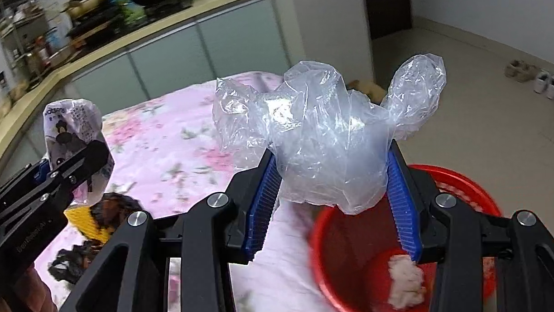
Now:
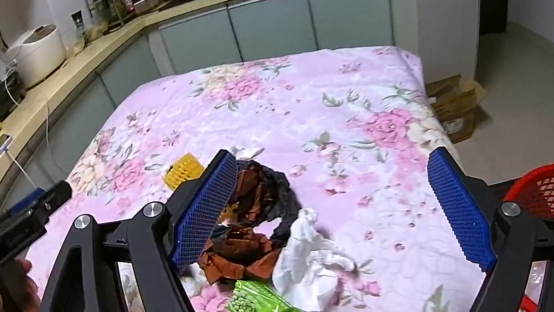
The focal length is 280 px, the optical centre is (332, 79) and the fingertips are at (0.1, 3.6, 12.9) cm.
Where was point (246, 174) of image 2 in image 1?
[109, 203]
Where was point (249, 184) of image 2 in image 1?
[113, 211]
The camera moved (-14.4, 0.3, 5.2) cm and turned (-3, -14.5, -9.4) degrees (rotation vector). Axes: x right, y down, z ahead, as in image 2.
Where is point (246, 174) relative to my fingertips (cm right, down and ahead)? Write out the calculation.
Same point in image 1: (109, 203)
Lens distortion: too large to triangulate
Estimated depth ≈ 25.8 cm
Right of the camera ≈ -8.6 cm
Down from the camera ≈ 9.4 cm
Offset = (right, down, depth) - fingertips = (-8.6, 9.4, 25.8) - (0.1, 3.6, 12.9) = (-8.7, 5.8, 12.9) cm
Between the fingers? no
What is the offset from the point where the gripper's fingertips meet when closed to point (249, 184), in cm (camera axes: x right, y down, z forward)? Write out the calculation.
Same point in image 1: (113, 211)
Lens distortion: too large to triangulate
Estimated depth ≈ 26.0 cm
Right of the camera ≈ -8.4 cm
Down from the camera ≈ 10.5 cm
Offset = (right, down, depth) - fingertips = (-8.4, 10.5, 26.0) - (0.1, 3.6, 12.9) = (-8.5, 6.9, 13.1) cm
Between the fingers? no
